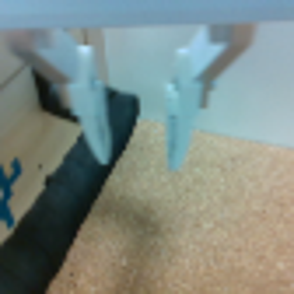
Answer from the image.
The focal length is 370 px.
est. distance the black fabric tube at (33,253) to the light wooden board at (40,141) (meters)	0.135
